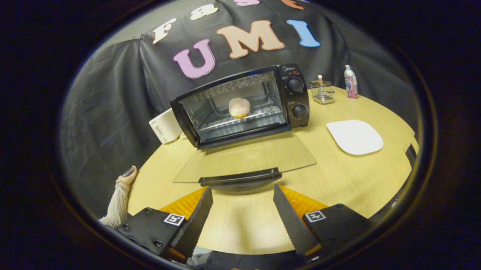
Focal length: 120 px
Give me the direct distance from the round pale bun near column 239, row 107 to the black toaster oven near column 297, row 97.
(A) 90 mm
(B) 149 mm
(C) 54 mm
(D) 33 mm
B
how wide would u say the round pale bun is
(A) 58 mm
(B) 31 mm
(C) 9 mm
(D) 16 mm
A
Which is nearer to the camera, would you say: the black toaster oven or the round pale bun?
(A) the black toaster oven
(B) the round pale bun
A
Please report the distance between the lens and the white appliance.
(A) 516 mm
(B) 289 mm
A
